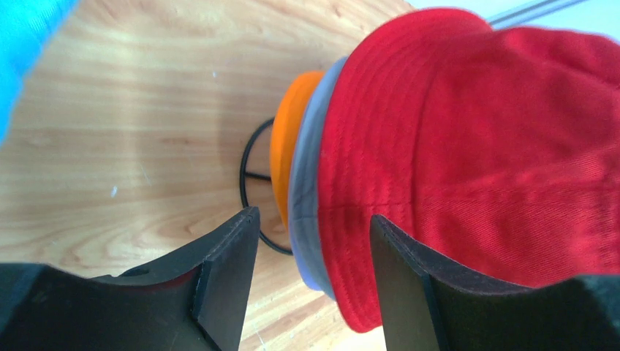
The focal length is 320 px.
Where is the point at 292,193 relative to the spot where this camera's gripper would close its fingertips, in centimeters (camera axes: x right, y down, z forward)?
(-1.2, -1.0, 2.7)

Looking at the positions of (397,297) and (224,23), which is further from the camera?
(224,23)

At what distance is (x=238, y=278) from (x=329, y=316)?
0.27 m

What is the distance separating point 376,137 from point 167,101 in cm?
16.7

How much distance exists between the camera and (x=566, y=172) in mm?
134

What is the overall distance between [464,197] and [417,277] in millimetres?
84

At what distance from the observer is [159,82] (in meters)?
0.24

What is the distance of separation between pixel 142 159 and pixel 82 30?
90 millimetres

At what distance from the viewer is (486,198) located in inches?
5.68

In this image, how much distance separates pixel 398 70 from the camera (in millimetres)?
175

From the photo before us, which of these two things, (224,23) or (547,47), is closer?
(547,47)

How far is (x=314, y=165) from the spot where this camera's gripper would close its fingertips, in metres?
0.03

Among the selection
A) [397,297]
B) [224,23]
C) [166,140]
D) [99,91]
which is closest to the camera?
[397,297]

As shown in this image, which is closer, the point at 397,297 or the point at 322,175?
the point at 397,297

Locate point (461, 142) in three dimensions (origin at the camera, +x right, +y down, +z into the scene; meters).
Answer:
(0.071, -0.018, 0.153)

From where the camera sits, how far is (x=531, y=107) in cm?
14.5

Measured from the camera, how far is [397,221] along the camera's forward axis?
0.517 ft

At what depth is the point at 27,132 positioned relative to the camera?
0.18 m

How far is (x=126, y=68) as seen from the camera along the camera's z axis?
0.22 meters

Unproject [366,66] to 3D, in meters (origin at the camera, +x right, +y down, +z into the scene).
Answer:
(0.028, -0.062, 0.175)

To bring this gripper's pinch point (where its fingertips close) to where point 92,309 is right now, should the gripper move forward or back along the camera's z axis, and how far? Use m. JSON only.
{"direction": "back", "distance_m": 0.106}

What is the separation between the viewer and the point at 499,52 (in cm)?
15.8

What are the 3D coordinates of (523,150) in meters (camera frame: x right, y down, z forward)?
(0.095, -0.013, 0.142)

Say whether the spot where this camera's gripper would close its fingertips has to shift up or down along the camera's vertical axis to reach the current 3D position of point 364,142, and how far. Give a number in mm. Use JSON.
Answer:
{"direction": "up", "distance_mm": 37}

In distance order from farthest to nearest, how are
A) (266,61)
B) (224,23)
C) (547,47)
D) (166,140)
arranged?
1. (266,61)
2. (224,23)
3. (166,140)
4. (547,47)

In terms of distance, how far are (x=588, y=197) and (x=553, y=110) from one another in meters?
0.04
